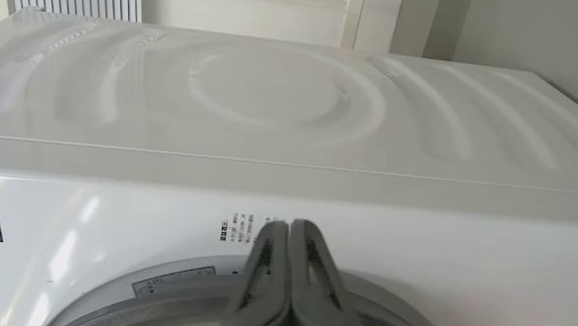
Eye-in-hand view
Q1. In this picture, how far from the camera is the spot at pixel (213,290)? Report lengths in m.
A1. 0.399 m.

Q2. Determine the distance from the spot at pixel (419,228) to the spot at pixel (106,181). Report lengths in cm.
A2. 26.1 cm.

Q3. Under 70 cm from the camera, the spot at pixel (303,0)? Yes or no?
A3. No.

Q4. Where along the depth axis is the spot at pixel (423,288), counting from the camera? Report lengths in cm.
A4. 44.6 cm.

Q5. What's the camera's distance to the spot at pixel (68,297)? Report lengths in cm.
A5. 43.2 cm.

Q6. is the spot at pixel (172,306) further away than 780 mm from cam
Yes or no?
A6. No.

